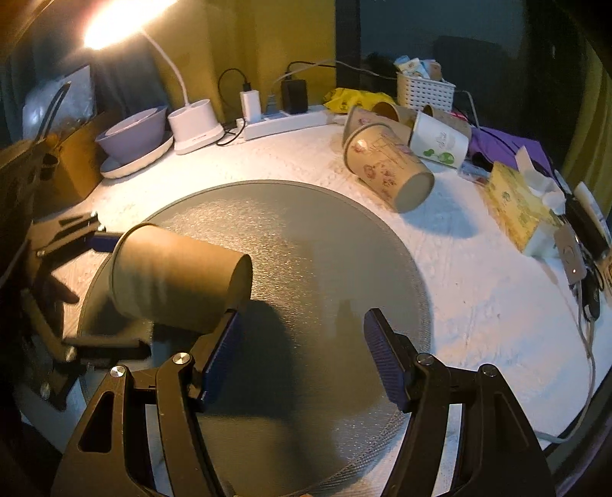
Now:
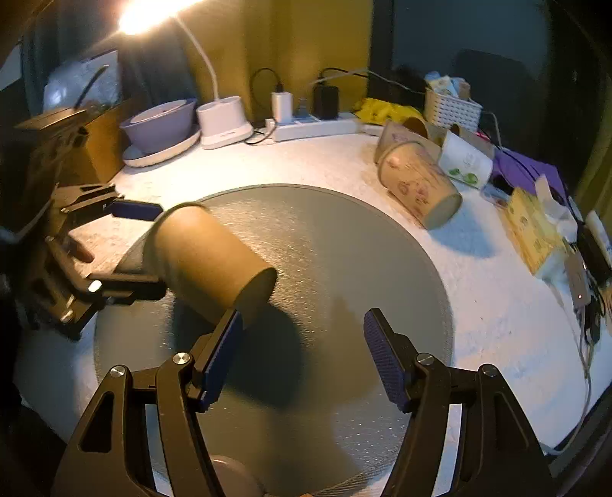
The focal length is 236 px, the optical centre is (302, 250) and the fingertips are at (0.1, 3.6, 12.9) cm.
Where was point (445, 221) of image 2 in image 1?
[419, 202]
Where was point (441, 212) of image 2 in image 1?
[412, 193]
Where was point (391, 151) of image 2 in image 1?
[355, 135]
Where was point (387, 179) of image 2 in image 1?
[353, 165]
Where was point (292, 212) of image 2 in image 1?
[263, 207]
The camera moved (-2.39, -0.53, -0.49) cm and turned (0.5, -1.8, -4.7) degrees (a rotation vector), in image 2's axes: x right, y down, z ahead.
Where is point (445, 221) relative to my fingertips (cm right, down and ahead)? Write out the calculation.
Same point in image 1: (419, 202)
Lens distortion: too large to triangulate
Depth by eye ≈ 22.0 cm
Right of the camera ≈ 15.5 cm
Down from the camera ≈ -3.2 cm
From the fingertips = (right, down, depth) - fingertips = (15.5, -3.2, 22.0) - (0.1, 3.6, 12.9) = (15.4, -6.8, 9.1) cm
Between the fingers? no
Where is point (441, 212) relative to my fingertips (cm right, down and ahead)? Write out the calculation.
Same point in image 1: (412, 193)
Lens distortion: too large to triangulate
Depth by eye ≈ 20.2 cm
Right of the camera ≈ 13.7 cm
Down from the camera ≈ -3.8 cm
From the fingertips = (right, down, depth) - fingertips = (13.7, -3.8, 20.2) - (0.1, 3.6, 12.9) = (13.6, -7.4, 7.3) cm
Between the fingers? no
